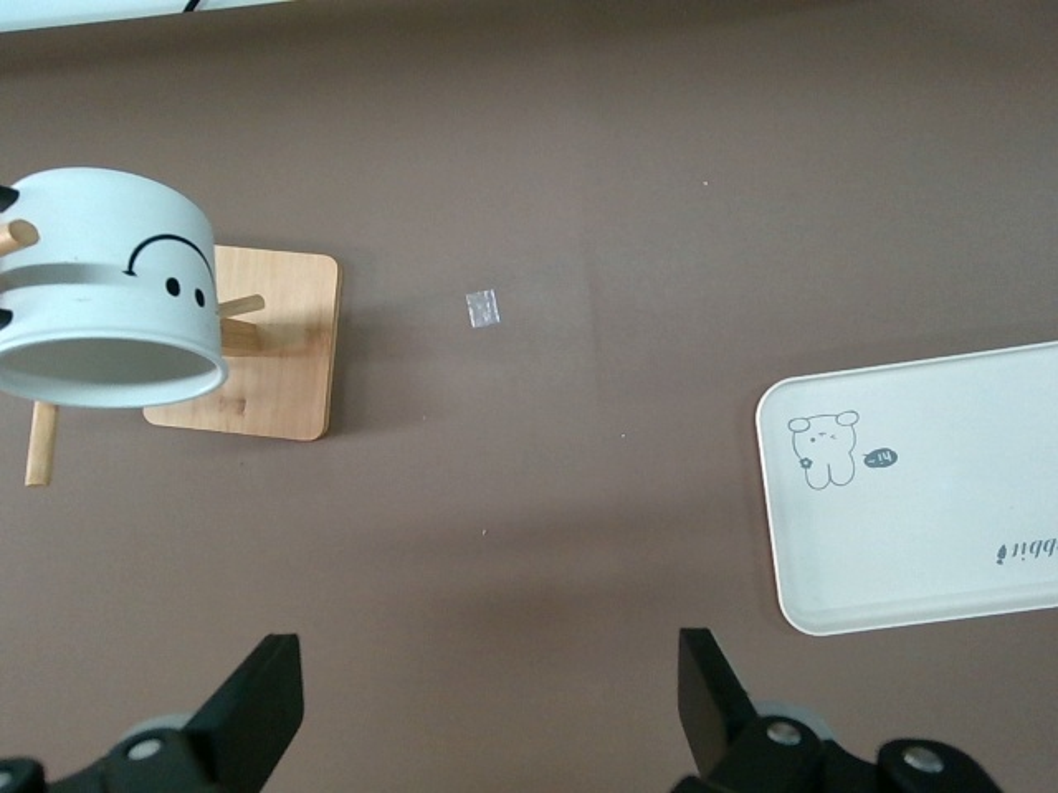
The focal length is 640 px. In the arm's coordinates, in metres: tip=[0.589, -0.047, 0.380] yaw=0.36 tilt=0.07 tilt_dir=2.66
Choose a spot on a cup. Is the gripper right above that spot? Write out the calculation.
Cup: pixel (108, 314)
Where the gripper would land: (545, 460)
Gap right in the image ~ -0.169 m
Gap up in the image ~ 0.100 m
Image right, in the arm's axes = (cos(yaw), sin(yaw)) = (cos(0.36), sin(0.36)) = (0.936, 0.352)
Image up, in the arm's axes = (-sin(yaw), cos(yaw)) = (-0.352, 0.936)
Move = gap right * image right + gap up * image up = -0.169 * (0.936, 0.352) + 0.100 * (-0.352, 0.936) = (-0.193, 0.034) m
New position = tip + move = (0.589, -0.047) + (-0.193, 0.034) = (0.396, -0.013) m
Distance to move = sqrt((-0.193)**2 + 0.034**2) = 0.196 m
Lined up (within 0.02 m)? 0.196 >= 0.02, so no
